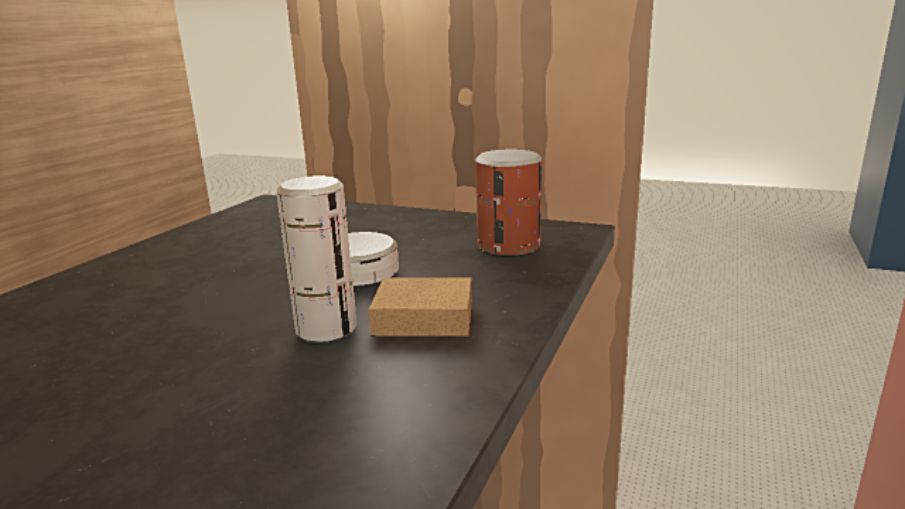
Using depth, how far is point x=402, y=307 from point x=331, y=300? 2 inches
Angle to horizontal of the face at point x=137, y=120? 90°
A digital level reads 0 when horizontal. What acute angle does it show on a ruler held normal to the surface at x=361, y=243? 90°
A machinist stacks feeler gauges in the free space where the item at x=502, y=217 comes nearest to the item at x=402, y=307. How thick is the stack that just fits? 5 inches
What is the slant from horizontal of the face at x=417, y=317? 89°
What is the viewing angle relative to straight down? 70°
